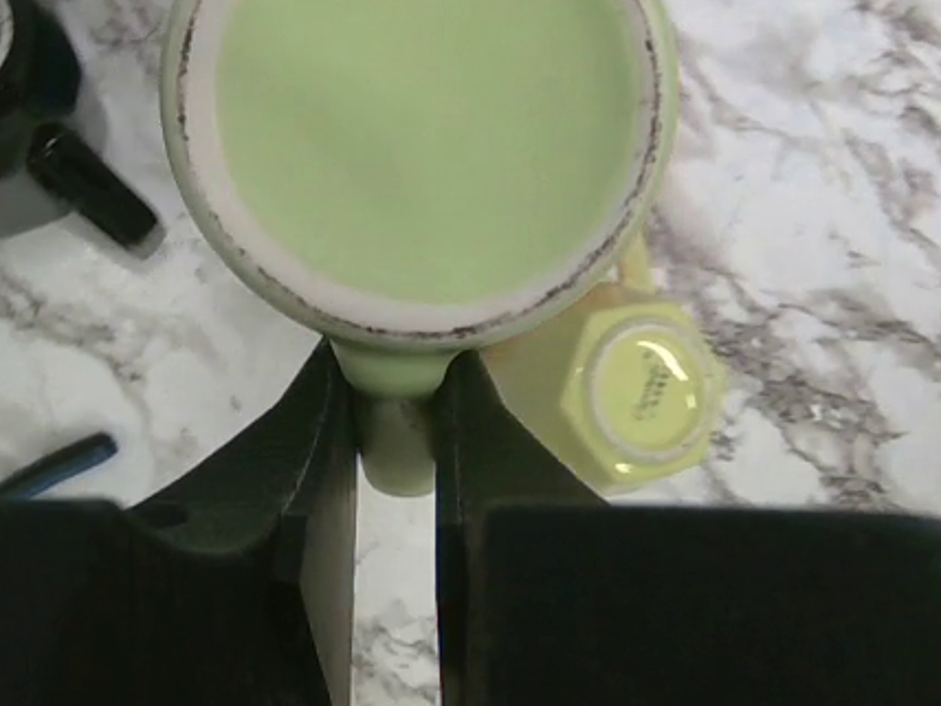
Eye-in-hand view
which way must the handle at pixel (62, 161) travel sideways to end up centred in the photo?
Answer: right
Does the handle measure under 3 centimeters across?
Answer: yes
